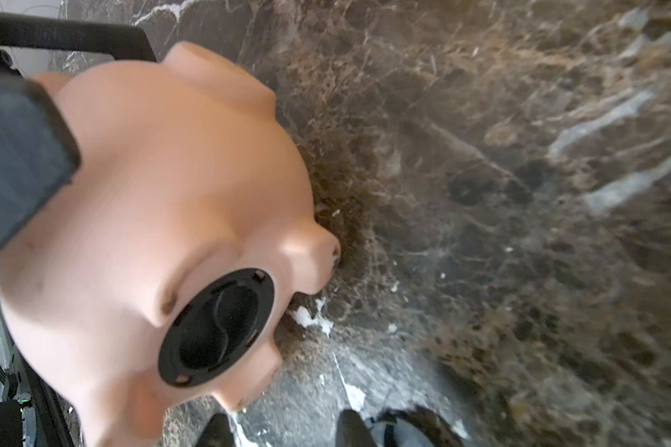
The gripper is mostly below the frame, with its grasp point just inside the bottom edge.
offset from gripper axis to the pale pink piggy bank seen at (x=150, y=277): 3.3 cm left, 3.9 cm up.
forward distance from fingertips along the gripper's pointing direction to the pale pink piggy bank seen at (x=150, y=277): 1.0 cm.
